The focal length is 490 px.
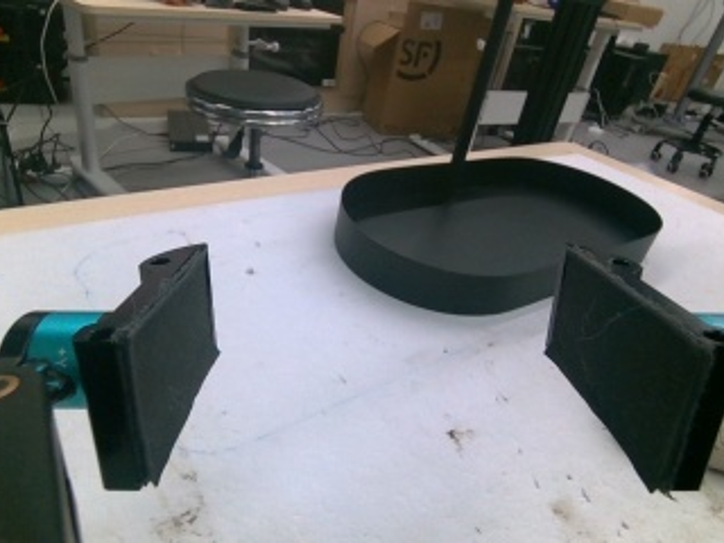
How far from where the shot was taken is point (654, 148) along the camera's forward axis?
340.3cm

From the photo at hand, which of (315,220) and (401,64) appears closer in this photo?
(315,220)

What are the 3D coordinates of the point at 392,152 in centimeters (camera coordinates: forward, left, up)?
(250.8, -15.1, 60.3)

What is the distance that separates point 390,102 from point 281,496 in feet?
8.743

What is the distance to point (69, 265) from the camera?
11.18 inches

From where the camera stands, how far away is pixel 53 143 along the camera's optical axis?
1.773 m

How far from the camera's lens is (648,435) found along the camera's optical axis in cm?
7.7

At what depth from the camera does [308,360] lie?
0.831 ft

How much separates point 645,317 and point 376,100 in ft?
9.285

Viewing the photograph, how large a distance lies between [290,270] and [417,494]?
166 millimetres

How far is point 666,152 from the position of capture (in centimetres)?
355.5

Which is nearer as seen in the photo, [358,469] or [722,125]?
[358,469]

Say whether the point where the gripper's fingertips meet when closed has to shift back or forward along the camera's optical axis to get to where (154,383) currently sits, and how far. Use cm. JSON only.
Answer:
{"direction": "back", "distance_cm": 3.6}

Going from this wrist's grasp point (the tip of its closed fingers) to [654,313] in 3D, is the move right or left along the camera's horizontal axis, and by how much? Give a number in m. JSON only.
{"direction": "right", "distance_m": 0.040}

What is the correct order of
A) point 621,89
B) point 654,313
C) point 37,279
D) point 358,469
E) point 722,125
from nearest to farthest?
point 654,313, point 358,469, point 37,279, point 621,89, point 722,125

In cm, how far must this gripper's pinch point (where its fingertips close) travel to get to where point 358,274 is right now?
21.3

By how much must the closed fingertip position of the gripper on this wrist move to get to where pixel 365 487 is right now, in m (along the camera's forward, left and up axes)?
(0.084, 0.003, -0.080)

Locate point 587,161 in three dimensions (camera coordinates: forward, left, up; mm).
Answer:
(663, -297, 145)

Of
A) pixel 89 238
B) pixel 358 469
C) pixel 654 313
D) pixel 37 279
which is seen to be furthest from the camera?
pixel 89 238

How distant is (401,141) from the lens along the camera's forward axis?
267.2cm

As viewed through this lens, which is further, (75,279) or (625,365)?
(75,279)

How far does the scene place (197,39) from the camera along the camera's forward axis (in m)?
1.897

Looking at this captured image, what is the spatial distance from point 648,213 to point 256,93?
0.885 meters

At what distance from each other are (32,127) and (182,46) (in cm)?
72.2

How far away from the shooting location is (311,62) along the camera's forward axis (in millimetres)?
2683

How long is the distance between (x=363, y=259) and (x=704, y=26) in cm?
470.1

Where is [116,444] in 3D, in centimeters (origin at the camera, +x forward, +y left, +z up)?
(7.2, 3.7, -2.6)
